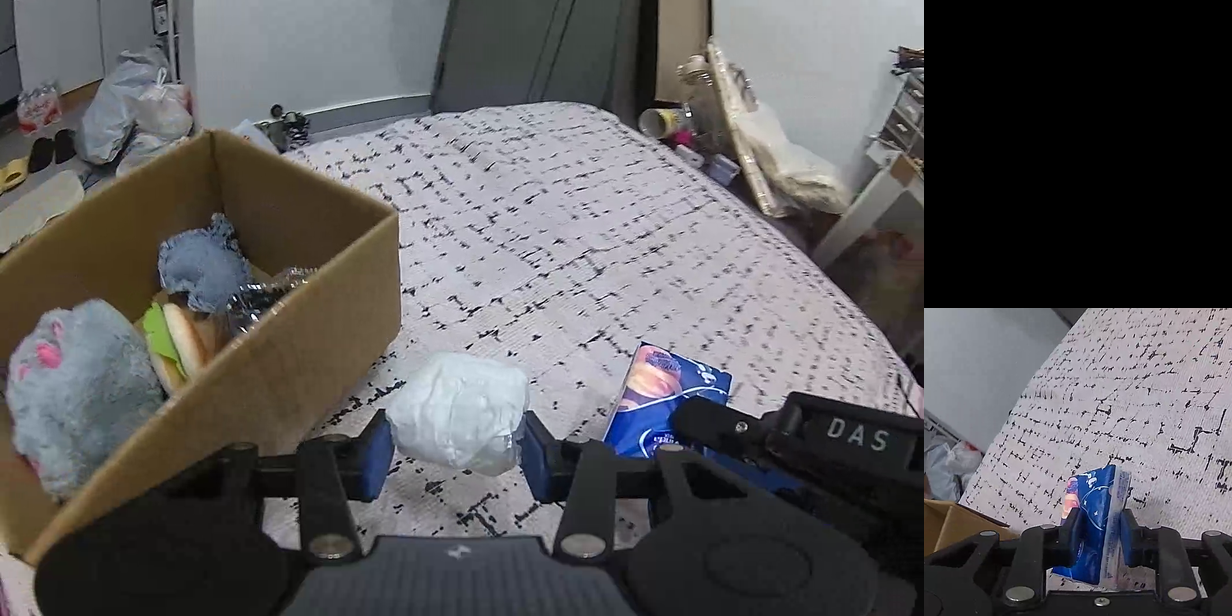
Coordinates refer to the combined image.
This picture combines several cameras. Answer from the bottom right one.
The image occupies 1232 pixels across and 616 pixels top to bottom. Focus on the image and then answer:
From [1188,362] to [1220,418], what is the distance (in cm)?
9.3

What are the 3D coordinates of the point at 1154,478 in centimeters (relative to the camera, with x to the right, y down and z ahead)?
(6.2, 1.4, 21.8)

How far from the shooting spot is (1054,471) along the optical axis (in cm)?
32.6

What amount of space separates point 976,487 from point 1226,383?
0.40m

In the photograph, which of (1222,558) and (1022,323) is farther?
(1022,323)

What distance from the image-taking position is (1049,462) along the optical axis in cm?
34.6

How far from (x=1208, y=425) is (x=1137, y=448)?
0.07 metres

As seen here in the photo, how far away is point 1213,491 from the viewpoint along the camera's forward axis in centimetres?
17.5

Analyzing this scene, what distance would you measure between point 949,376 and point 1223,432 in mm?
1347

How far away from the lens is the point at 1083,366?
16.47 inches

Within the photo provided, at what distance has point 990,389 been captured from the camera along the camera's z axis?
137.8cm

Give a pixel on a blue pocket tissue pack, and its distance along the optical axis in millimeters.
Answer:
(1097, 517), 137 millimeters

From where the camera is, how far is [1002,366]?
1.39 metres

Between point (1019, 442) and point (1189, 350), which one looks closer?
point (1189, 350)

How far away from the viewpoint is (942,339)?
3.788ft

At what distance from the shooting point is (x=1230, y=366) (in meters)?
0.22

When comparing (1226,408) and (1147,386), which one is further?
(1147,386)

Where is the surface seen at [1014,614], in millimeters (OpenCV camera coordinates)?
(-14, 33, 52)
